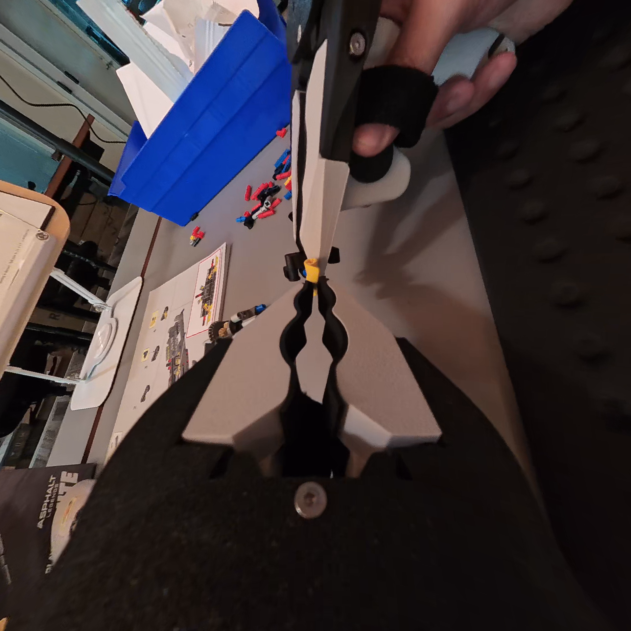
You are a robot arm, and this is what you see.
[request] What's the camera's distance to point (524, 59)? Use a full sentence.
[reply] Point (524, 59) appears at a camera distance of 14.9 cm.
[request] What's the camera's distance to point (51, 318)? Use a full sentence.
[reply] Point (51, 318) appears at a camera distance of 199.0 cm.
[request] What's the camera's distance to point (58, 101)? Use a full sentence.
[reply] Point (58, 101) appears at a camera distance of 344.4 cm.
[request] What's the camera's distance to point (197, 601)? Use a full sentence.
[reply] Point (197, 601) appears at a camera distance of 3.9 cm.
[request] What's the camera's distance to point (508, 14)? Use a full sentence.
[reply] Point (508, 14) appears at a camera distance of 12.5 cm.
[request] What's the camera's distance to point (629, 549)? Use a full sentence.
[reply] Point (629, 549) appears at a camera distance of 7.8 cm.
